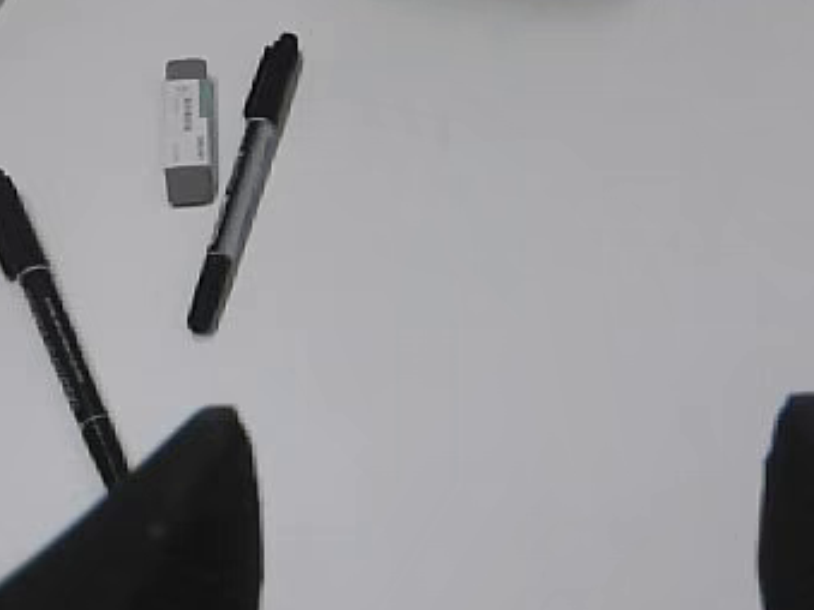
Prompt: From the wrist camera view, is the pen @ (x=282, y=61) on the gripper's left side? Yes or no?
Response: yes

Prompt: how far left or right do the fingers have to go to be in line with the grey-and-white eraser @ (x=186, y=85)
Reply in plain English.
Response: To line the gripper up with the grey-and-white eraser @ (x=186, y=85), it needs to move 11.8cm left.

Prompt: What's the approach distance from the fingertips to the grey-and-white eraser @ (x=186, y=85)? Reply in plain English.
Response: Along the tool axis, the grey-and-white eraser @ (x=186, y=85) sits beyond the tool tip by 33.0cm.

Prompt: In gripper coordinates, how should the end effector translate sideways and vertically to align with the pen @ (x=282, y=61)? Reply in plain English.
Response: Aligning the claw with the pen @ (x=282, y=61) in the gripper's own frame takes 8.5cm left and 5.0cm down.

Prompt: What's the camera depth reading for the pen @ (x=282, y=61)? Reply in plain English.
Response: The pen @ (x=282, y=61) has a depth from the camera of 45.6cm.

